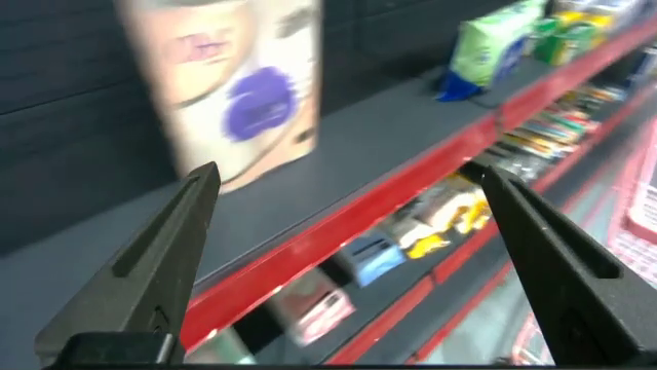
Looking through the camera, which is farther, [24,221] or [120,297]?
[24,221]

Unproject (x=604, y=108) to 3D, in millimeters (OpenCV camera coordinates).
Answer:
(1028, -308, 1227)

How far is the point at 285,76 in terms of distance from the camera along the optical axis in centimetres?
33.1

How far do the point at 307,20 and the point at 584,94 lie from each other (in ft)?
4.711

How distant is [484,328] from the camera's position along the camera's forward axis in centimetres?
118.7

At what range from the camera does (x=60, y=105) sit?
1.432 feet

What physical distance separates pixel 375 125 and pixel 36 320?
40.3 cm

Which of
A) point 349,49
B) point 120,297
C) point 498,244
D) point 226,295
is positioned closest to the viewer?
point 120,297

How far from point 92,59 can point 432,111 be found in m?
0.461

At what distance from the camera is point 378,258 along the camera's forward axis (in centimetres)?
75.6

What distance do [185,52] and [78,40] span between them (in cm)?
26.3

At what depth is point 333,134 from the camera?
443 mm

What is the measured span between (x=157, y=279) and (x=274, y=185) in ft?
0.972

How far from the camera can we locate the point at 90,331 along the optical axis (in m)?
0.066

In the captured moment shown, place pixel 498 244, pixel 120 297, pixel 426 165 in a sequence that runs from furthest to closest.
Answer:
pixel 498 244
pixel 426 165
pixel 120 297

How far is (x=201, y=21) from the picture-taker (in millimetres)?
257

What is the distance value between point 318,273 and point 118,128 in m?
0.466

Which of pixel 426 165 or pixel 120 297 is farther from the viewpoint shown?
pixel 426 165

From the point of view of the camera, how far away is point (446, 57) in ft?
2.069

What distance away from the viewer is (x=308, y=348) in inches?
26.13

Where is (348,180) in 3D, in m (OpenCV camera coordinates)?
(0.025, -0.012, 0.374)

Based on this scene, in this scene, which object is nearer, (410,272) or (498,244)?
(410,272)

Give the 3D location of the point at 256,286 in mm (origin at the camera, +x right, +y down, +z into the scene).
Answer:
(-66, 89, 316)
